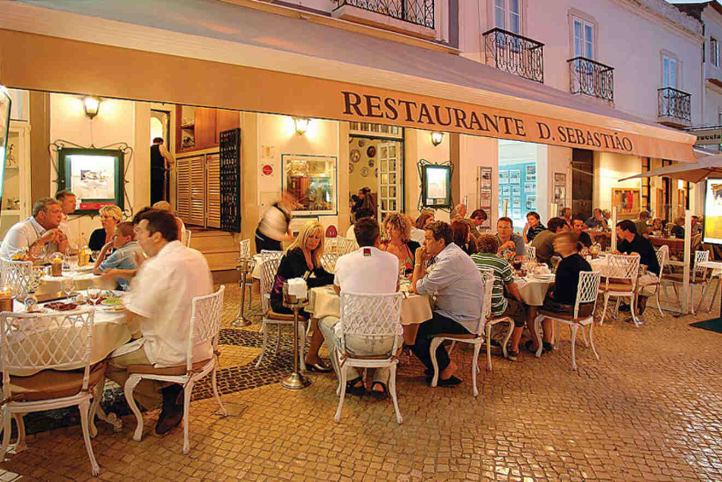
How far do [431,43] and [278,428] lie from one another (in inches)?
347

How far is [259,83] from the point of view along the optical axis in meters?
3.44

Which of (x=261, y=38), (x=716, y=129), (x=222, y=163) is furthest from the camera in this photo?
(x=716, y=129)

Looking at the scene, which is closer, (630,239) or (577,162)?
(630,239)

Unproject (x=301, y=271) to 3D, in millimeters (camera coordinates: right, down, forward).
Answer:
(-572, 287, 4684)

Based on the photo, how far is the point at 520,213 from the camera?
1577 centimetres

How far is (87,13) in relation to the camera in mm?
3291

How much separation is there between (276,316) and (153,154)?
7058 millimetres

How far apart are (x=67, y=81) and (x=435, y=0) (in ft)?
30.9

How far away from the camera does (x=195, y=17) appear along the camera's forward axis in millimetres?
4234

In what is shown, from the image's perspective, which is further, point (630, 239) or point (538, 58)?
point (538, 58)

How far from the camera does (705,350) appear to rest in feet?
18.4

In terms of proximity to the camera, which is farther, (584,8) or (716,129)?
(584,8)

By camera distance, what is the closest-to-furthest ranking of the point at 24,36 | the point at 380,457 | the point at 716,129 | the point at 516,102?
the point at 24,36 < the point at 380,457 < the point at 516,102 < the point at 716,129

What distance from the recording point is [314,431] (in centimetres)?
359

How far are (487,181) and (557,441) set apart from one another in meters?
9.36

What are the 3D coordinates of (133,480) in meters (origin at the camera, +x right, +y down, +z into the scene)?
(-1.36, 1.43, 2.93)

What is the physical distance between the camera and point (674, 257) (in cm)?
1092

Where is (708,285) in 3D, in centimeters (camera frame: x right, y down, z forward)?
(667, 85, 943)

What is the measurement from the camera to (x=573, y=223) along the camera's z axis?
8633 millimetres

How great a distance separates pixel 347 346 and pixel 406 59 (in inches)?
128

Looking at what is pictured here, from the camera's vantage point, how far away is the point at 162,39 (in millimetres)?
3139

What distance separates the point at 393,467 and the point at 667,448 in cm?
193
